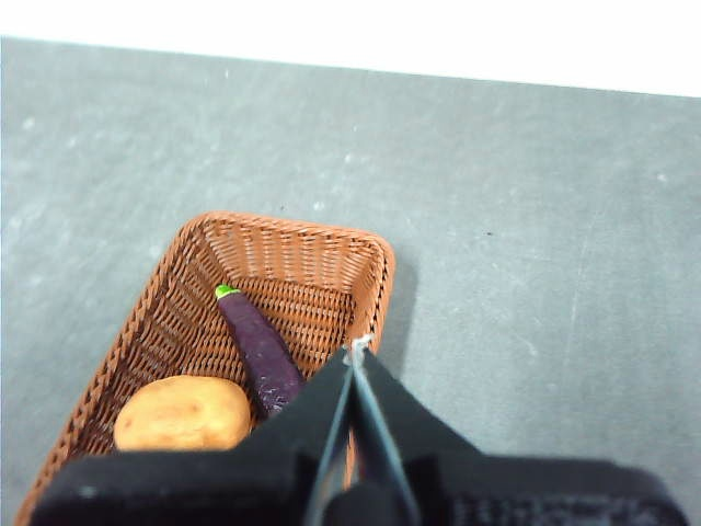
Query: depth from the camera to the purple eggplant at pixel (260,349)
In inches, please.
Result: 14.8 in
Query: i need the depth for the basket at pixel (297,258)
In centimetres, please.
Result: 44.7 cm
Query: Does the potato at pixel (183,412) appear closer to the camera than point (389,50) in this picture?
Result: Yes
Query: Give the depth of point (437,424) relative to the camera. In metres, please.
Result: 0.089 m
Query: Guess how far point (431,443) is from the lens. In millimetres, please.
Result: 82 mm
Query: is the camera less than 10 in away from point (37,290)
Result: No
